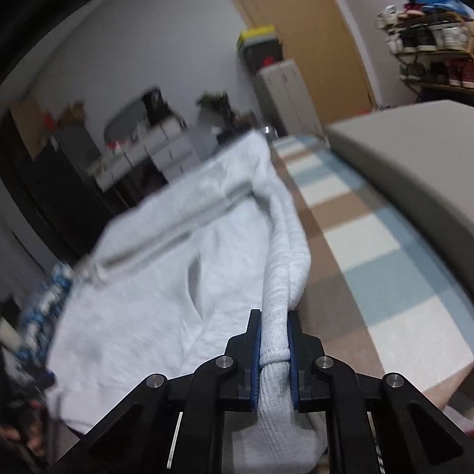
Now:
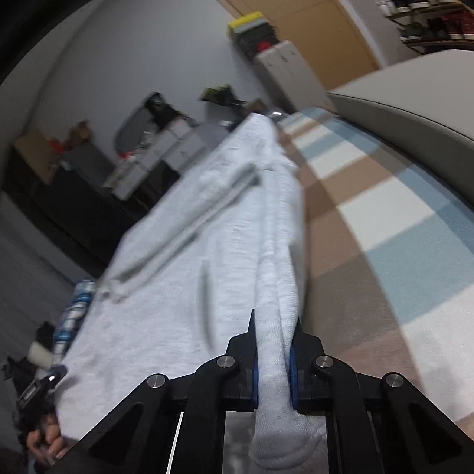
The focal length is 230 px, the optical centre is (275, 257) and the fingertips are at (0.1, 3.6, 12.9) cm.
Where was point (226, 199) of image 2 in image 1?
[221, 205]
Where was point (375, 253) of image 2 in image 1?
[350, 272]
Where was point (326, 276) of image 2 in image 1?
[310, 286]
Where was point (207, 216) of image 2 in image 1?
[201, 218]
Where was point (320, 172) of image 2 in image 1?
[309, 200]
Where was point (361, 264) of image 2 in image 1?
[339, 280]
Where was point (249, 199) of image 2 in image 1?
[244, 210]
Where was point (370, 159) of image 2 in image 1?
[354, 195]
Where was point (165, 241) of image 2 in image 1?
[156, 235]
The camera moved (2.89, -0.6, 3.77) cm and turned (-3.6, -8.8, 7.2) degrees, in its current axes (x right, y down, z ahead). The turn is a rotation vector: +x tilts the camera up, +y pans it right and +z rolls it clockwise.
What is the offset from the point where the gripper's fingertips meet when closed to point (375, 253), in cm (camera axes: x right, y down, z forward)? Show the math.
Match in image 1: (350, 272)
Lens distortion: too large to triangulate
Depth ≈ 15.5 cm
Right of the camera ≈ 7.2 cm
Down from the camera ≈ -0.3 cm
Offset = (right, down, depth) - fingertips = (7.2, -0.3, 15.5) - (0.1, 3.6, 12.9) = (7.1, -3.9, 2.6) cm
Between the fingers? no
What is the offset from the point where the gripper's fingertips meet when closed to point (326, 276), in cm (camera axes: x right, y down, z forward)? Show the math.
Match in image 1: (310, 286)
Lens distortion: small
Corrected for the turn = (310, 286) rotated by (3.6, 8.8, -7.2) degrees = (350, 265)
Disparity in x = 350 - 326 = 24 px
Pixels from centre = 350 - 275 = 75 px
Depth = (focal length · move right - pixels from centre · move ahead) / disparity = (230 · 2.89 - 75 · 3.77) / 24 = (664.7 - 282.75) / 24 = 381.95 / 24 = 15.9 cm
Right of the camera = (x - centre x) · depth / focal length = (326 - 275) · 15.9 / 230 = 3.5 cm
Down from the camera = (y - centre y) · depth / focal length = (276 - 257) · 15.9 / 230 = 1.3 cm
Offset = (right, down, depth) - fingertips = (3.5, 1.3, 15.9) - (0.1, 3.6, 12.9) = (3.4, -2.3, 3.0) cm
Between the fingers? no
